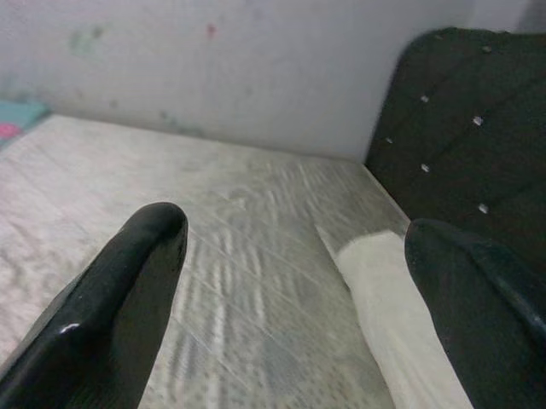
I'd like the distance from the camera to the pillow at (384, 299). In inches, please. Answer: 23.4 in
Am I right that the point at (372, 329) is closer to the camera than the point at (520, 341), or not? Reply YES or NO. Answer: NO
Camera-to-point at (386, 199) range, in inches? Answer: 46.0 in
